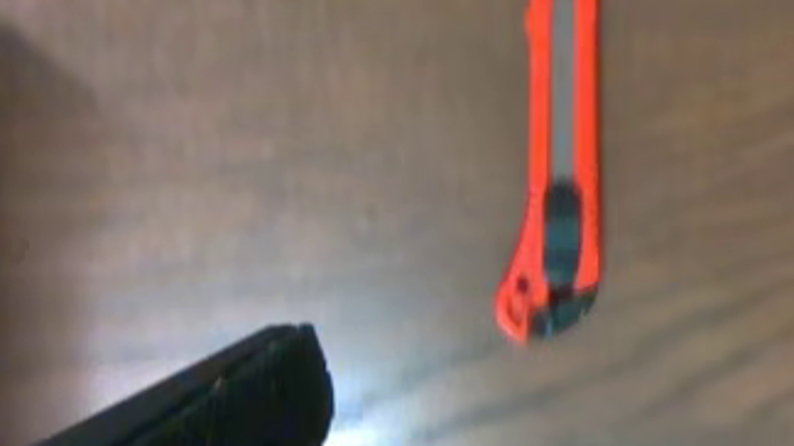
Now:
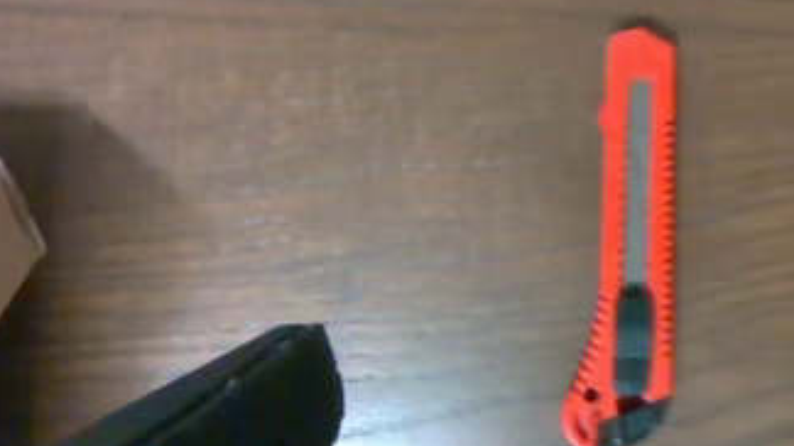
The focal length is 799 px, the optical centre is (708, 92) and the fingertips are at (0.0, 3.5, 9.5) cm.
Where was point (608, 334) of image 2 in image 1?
[538, 228]
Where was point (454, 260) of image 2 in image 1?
[384, 162]
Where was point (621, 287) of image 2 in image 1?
[549, 184]
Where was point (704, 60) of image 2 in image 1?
out of view
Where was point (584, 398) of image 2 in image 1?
[516, 289]
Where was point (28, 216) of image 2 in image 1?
out of view
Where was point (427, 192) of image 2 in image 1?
[356, 96]
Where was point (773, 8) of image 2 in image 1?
out of view
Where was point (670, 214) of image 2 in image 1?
[594, 114]
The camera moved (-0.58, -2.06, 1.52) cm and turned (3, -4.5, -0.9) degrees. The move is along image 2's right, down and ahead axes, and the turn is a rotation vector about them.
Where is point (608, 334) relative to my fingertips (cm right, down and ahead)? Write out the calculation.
In image 1: (538, 228)
Lens distortion: small
Corrected for the turn = (538, 228) rotated by (-3, 4.5, 0.9) degrees = (599, 267)
Shift in y = 267 - 334 = -67 px
Pixels from centre = 267 - 92 = 175 px
Depth = (focal length · move down - pixels from centre · move ahead) / shift = (799 · (-2.06) - 175 · 1.52) / (-67) = (-1645.94 - 266) / (-67) = -1911.94 / (-67) = 28.5 cm
Right of the camera = (x - centre x) · depth / focal length = (608 - 708) · 28.5 / 799 = -3.6 cm
Down from the camera = (y - centre y) · depth / focal length = (334 - 92) · 28.5 / 799 = 8.6 cm
Offset = (right, down, depth) - fingertips = (-3.6, 8.6, 28.5) - (0.0, 3.5, 9.5) = (-3.6, 5.1, 19.0) cm
Between the fingers? no
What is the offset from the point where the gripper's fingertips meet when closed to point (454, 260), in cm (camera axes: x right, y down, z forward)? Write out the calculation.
In image 1: (384, 162)
Lens distortion: small
Corrected for the turn = (384, 162) rotated by (-3, 4.5, 0.9) degrees = (452, 197)
Shift in y = 197 - 260 = -63 px
Pixels from centre = 197 - 92 = 105 px
Depth = (focal length · move down - pixels from centre · move ahead) / shift = (799 · (-2.06) - 105 · 1.52) / (-63) = (-1645.94 - 159.6) / (-63) = -1805.54 / (-63) = 28.7 cm
Right of the camera = (x - centre x) · depth / focal length = (454 - 708) · 28.7 / 799 = -9.1 cm
Down from the camera = (y - centre y) · depth / focal length = (260 - 92) · 28.7 / 799 = 6.0 cm
Offset = (right, down, depth) - fingertips = (-9.1, 6.0, 28.7) - (0.0, 3.5, 9.5) = (-9.1, 2.5, 19.2) cm
Between the fingers? no
